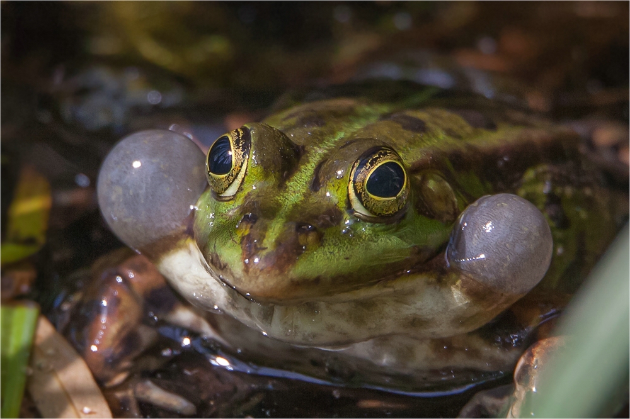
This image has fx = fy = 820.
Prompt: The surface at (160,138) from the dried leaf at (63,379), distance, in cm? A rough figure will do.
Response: 3cm.

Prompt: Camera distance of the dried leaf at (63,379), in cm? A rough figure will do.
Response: 9cm.

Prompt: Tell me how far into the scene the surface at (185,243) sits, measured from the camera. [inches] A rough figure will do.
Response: 4in.

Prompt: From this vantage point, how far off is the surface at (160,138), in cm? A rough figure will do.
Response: 9cm.

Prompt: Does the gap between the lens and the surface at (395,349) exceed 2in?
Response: Yes.

